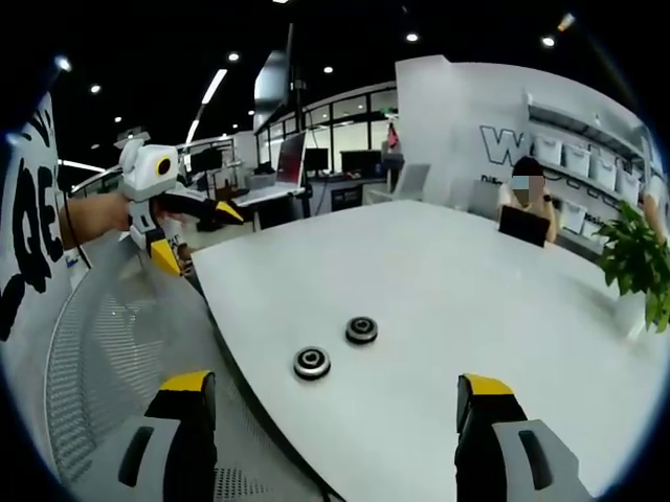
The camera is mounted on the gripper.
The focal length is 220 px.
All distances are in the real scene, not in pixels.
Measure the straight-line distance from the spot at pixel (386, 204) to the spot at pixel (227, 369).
1040 millimetres

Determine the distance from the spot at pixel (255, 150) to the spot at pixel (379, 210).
4346 millimetres

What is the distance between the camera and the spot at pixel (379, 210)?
953 millimetres

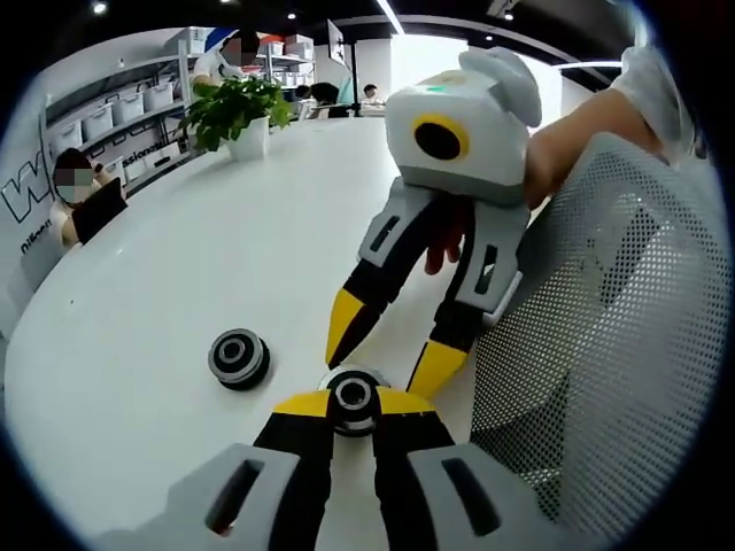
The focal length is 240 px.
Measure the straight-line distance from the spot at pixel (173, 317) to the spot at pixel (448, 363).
240 millimetres

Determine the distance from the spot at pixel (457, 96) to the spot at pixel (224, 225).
339 millimetres

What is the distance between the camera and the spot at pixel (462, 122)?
81 millimetres

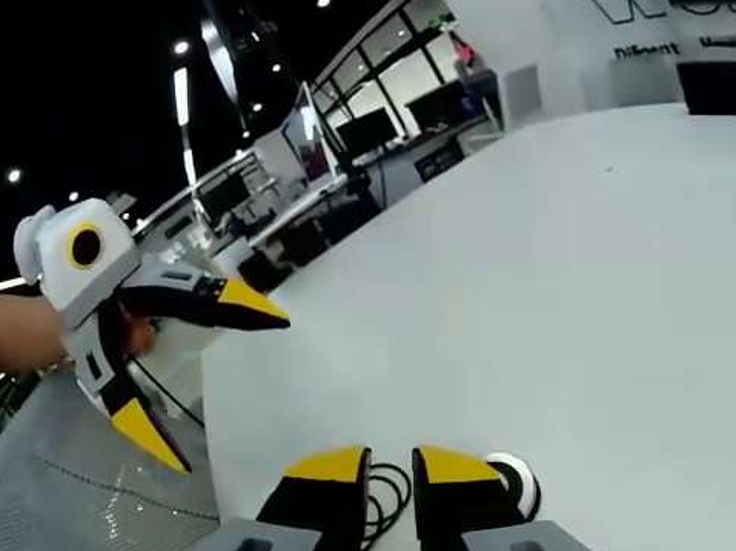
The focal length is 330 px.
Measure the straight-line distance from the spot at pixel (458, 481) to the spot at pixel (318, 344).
283 millimetres

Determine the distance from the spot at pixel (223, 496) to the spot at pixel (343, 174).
641 millimetres

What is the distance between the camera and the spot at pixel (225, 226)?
3383 millimetres

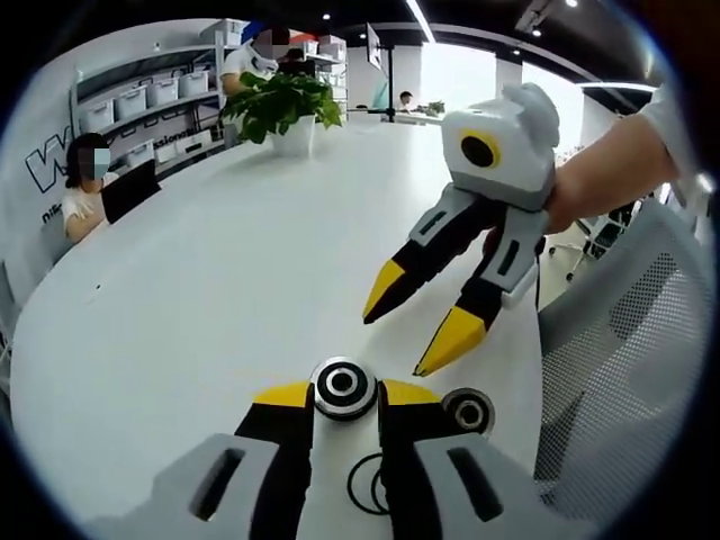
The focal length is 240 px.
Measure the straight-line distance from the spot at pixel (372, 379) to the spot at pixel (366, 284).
108 millimetres

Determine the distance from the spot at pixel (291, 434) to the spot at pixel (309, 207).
344 millimetres

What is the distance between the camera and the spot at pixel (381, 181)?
449 millimetres

